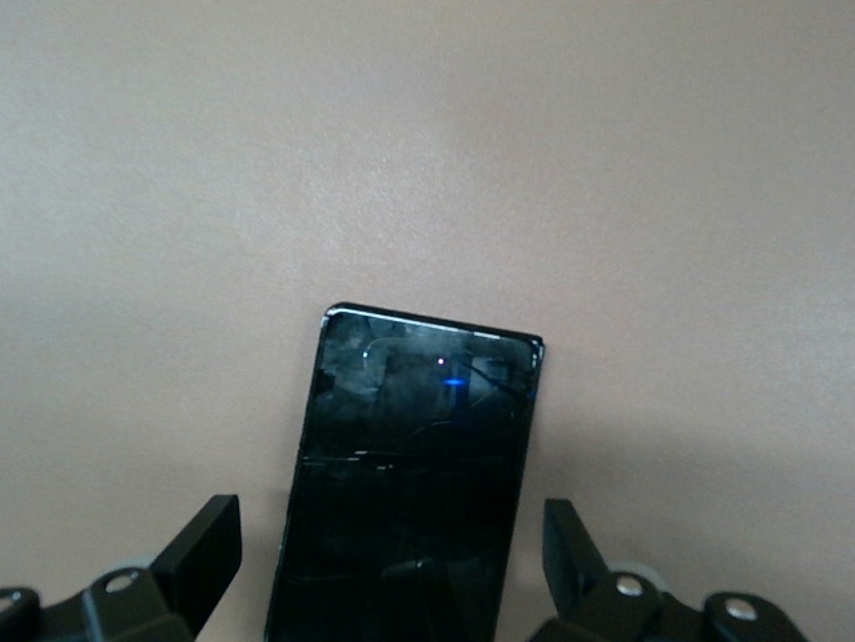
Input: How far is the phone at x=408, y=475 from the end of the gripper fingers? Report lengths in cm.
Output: 1.2 centimetres away.
